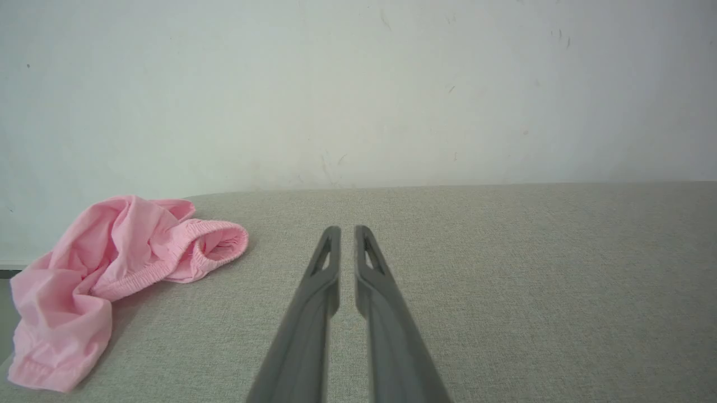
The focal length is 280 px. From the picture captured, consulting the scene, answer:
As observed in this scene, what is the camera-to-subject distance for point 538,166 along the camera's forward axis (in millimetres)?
561

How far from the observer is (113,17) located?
0.427 meters

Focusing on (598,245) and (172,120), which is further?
(172,120)

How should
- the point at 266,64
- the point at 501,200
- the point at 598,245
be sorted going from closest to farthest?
1. the point at 598,245
2. the point at 501,200
3. the point at 266,64

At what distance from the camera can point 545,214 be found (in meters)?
0.355

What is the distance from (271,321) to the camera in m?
0.239

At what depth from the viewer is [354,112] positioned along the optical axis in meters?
0.510

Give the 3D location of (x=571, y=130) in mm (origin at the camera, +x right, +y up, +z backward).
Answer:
(408, 124, -514)

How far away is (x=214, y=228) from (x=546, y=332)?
31.8cm

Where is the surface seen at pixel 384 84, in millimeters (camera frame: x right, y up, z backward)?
(48, 192, -480)

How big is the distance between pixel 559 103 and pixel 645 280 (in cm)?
35.2

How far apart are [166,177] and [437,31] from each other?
61.0 cm

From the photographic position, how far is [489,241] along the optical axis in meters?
0.310

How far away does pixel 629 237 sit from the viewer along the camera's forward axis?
0.306 meters

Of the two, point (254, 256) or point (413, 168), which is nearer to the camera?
point (254, 256)

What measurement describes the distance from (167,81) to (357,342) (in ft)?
1.761

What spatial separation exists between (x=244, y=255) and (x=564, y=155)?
0.609 metres

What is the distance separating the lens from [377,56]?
0.456 meters

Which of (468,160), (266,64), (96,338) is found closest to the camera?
(96,338)

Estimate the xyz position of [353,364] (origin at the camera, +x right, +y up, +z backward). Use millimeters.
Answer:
(-2, -126, -205)

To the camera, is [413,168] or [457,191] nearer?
[457,191]

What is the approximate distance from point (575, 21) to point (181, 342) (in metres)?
0.657

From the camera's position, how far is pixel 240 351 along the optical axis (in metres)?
0.220
